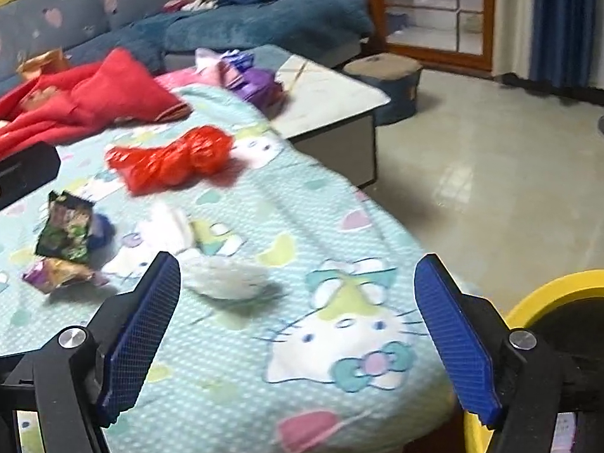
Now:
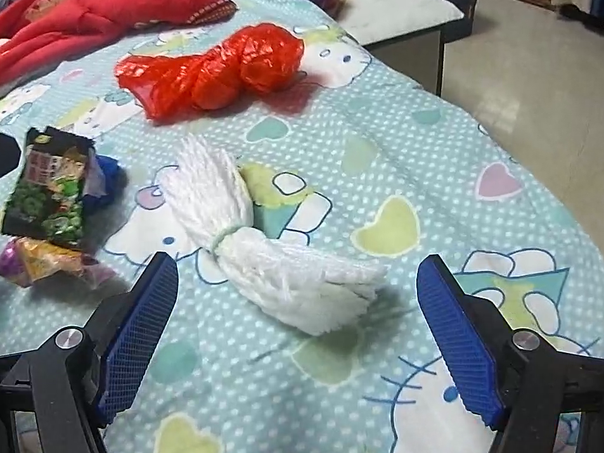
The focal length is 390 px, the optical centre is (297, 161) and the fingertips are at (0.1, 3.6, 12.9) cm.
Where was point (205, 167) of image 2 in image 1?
[167, 220]
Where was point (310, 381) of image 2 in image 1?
[224, 330]
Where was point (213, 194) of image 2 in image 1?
[173, 235]
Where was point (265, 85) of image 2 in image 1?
[208, 168]
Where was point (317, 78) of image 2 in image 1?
[245, 162]
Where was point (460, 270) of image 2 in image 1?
[315, 269]
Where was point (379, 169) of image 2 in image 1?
[275, 217]
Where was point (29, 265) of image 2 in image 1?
[53, 275]
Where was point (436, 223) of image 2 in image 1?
[306, 245]
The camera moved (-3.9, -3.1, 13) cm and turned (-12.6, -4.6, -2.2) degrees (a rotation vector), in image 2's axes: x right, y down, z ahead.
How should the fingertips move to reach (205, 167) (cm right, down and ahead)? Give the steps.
In image 1: (167, 220)
Lens distortion: too large to triangulate
Depth by eye ≈ 20.8 cm
Right of the camera = (x - centre x) * depth / focal length = (205 - 297) * 20.8 / 390 = -4.9 cm
Down from the camera = (y - centre y) * depth / focal length = (167 - 161) * 20.8 / 390 = 0.3 cm
From the fingertips = (right, down, depth) - fingertips = (-4.9, 0.3, 20.8) - (0.1, 3.6, 12.9) = (-5.0, -3.3, 7.9) cm
Between the fingers? no
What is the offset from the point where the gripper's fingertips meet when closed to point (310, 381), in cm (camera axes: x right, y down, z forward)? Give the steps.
In image 1: (224, 330)
Lens distortion: noticeable, but triangulation still works here
Corrected for the turn = (224, 330) rotated by (12.6, 4.6, 2.2) degrees = (255, 232)
Shift in y = 232 - 381 = -149 px
Pixels from centre = 232 - 161 = 71 px
Depth = (focal length * move down - pixels from centre * move ahead) / shift = (390 * (-3.1) - 71 * 13) / (-149) = (-1209 - 923) / (-149) = -2132 / (-149) = 14.3 cm
Right of the camera ≈ 0.5 cm
Down from the camera ≈ 9.1 cm
From the fingertips = (right, down, depth) - fingertips = (0.5, 9.1, 14.3) - (0.1, 3.6, 12.9) = (0.4, 5.5, 1.4) cm
Between the fingers? no
